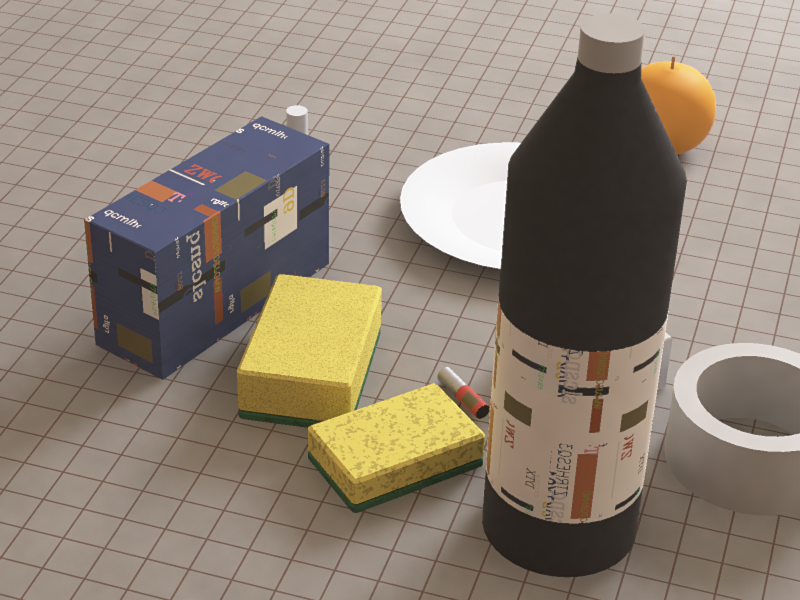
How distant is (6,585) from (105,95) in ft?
1.81

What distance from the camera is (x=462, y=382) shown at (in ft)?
3.51

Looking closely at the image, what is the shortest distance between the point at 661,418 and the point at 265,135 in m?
0.32

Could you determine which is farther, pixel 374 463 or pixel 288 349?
pixel 288 349

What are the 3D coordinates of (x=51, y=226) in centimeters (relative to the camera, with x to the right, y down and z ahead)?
(-24.7, -5.2, 122.1)

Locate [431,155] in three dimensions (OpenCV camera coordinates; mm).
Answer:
(24, -110, 1316)

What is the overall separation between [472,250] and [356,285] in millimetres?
117

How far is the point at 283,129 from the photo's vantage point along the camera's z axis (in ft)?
3.77

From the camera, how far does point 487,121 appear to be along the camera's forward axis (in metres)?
1.36

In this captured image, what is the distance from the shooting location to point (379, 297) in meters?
1.10

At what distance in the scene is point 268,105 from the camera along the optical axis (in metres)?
1.37

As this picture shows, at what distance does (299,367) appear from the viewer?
1.03 metres

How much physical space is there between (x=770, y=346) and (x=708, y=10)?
1.877 ft

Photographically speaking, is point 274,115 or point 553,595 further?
point 274,115

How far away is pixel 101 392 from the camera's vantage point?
1.07 meters

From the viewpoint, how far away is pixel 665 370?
1079 millimetres

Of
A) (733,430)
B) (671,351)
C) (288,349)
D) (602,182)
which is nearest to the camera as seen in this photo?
(602,182)
